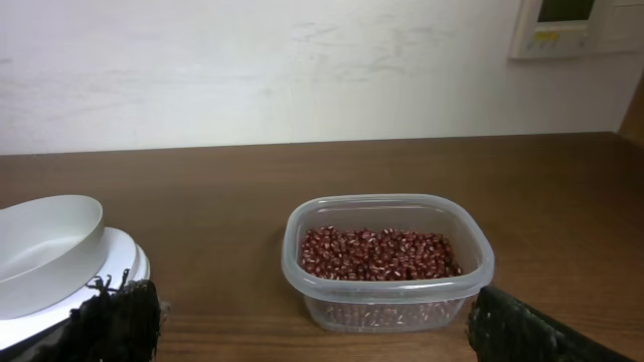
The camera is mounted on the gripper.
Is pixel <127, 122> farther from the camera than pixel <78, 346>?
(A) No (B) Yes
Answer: (B)
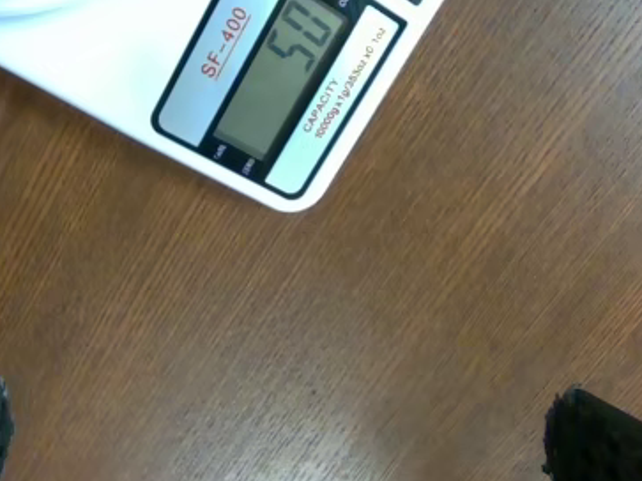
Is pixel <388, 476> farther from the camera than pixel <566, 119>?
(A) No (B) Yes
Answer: (B)
